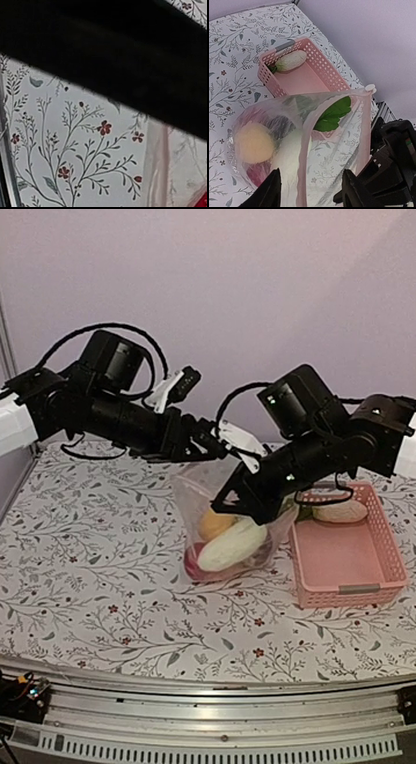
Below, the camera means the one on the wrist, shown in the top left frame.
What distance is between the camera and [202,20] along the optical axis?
46.1cm

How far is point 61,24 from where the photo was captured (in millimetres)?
35

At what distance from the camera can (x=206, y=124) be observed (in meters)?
0.039

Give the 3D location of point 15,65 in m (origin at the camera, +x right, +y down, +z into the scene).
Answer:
(-0.142, -0.063, 0.501)

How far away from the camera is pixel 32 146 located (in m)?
0.422

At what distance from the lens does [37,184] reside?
395 mm

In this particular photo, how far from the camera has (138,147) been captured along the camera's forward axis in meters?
0.387

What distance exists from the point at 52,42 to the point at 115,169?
0.355 metres

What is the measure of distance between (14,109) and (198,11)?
31.5 cm

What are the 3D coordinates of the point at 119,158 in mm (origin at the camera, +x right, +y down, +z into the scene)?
(19, 67, 385)

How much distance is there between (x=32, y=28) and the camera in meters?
0.035

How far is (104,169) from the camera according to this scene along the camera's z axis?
1.258 ft

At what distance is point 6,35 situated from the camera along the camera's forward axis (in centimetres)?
3.6

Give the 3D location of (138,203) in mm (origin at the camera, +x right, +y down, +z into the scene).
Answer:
(40, 115, 353)

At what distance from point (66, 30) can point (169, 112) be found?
0.052 ft

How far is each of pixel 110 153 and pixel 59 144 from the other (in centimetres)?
7.1
